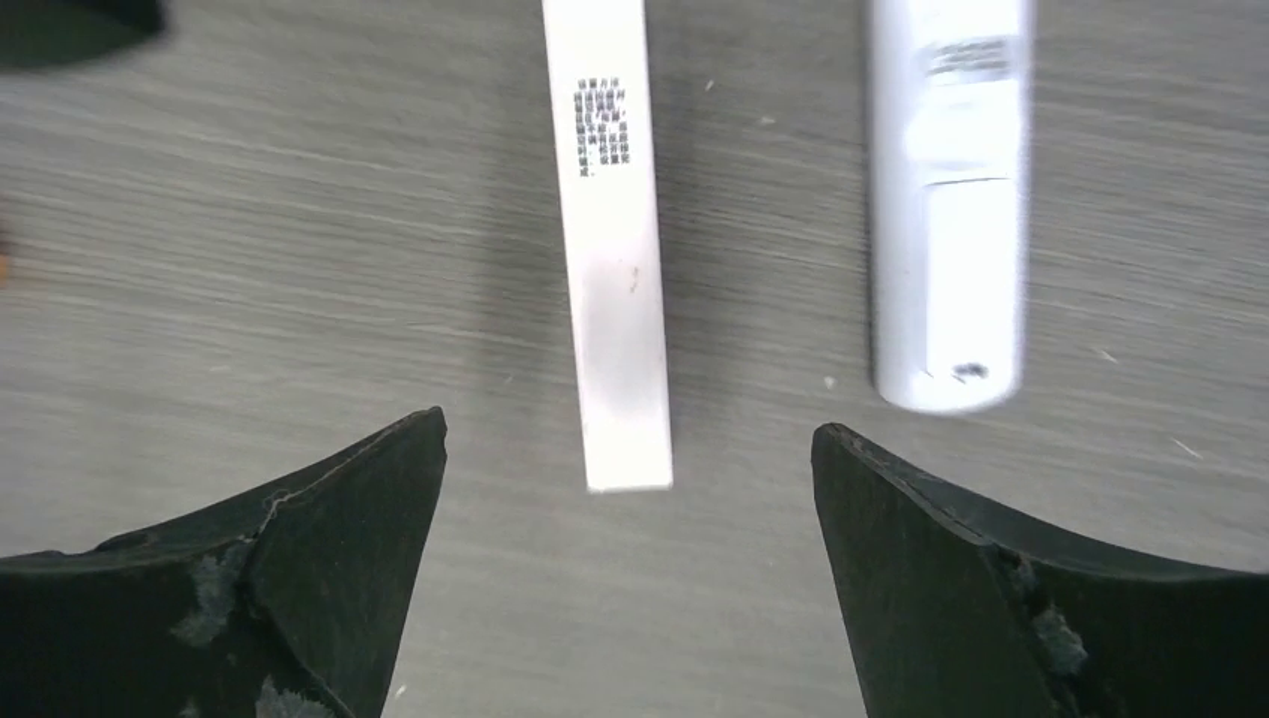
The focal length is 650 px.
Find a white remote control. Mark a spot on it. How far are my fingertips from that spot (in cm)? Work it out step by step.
Where the fingertips would meet: pixel (624, 434), depth: about 14.9 cm
White remote control: pixel (949, 130), depth: about 19.0 cm
Ahead = object depth - fingertip depth = 19.0 - 14.9 = 4.1 cm
Right of the fingertips: about 9.5 cm
Down from the fingertips: about -8.5 cm
Distance = sqrt(ahead^2 + right^2 + down^2) = sqrt(4.1^2 + 9.5^2 + (-8.5)^2) = 13.4 cm
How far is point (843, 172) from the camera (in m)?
0.214
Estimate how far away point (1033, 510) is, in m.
0.238
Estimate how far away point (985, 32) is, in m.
0.183
